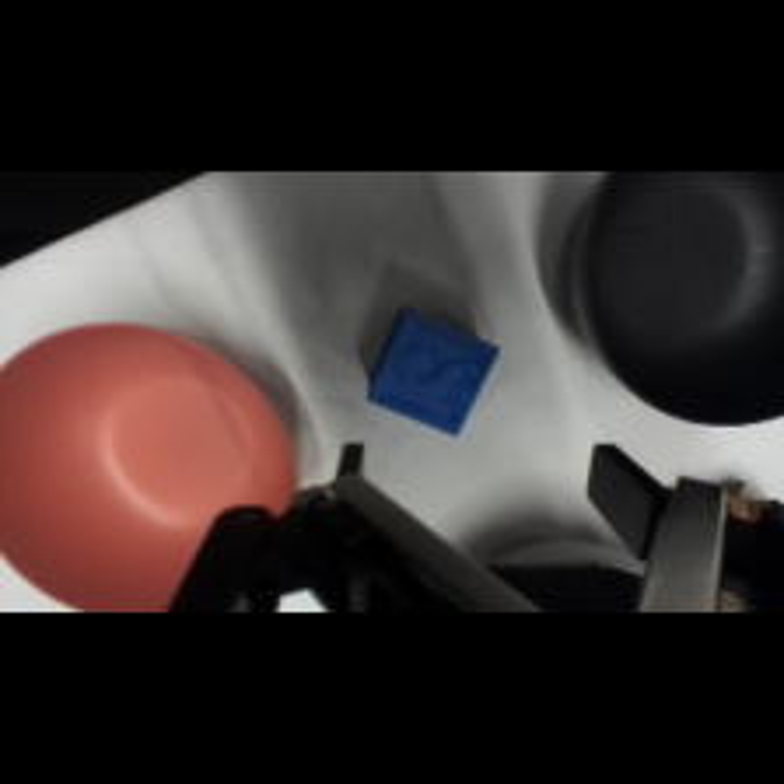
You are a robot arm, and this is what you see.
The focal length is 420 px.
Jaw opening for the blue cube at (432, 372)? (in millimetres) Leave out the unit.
57
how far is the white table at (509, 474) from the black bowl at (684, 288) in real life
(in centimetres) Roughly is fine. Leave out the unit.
16
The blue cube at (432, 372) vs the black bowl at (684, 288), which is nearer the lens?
blue cube
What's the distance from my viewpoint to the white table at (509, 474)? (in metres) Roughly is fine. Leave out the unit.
0.29
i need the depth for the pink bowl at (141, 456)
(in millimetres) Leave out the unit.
277
